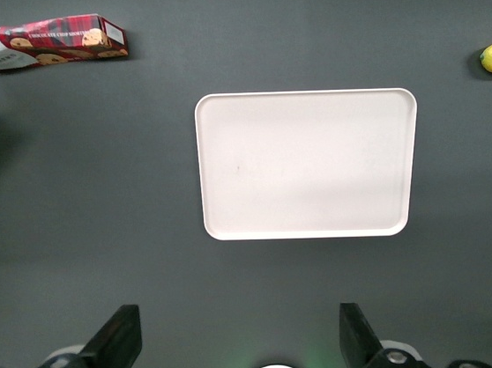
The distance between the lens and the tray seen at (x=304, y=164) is 58cm.
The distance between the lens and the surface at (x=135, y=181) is 60cm.
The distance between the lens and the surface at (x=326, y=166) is 58cm.
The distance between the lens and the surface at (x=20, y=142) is 59cm.
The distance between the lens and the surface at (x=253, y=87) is 55cm.
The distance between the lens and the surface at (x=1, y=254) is 65cm.
